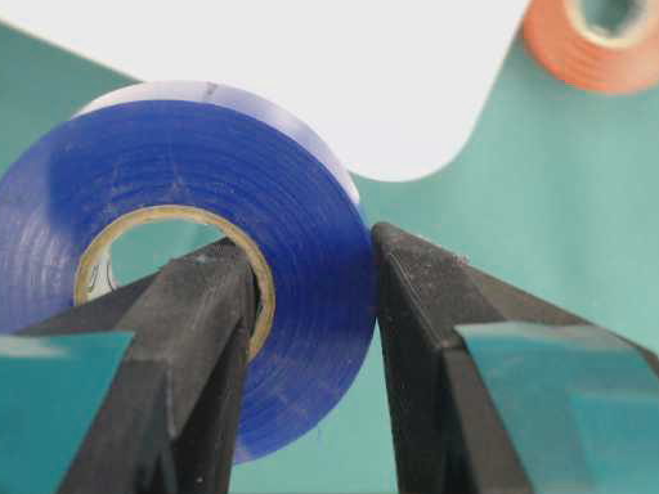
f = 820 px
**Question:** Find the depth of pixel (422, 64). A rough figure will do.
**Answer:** It's roughly 0.34 metres from the lens.

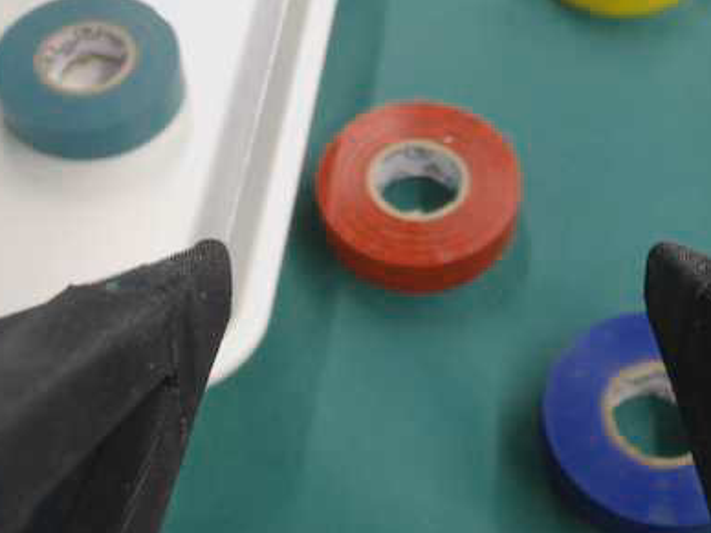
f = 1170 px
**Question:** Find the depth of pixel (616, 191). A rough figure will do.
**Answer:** It's roughly 0.44 metres from the lens.

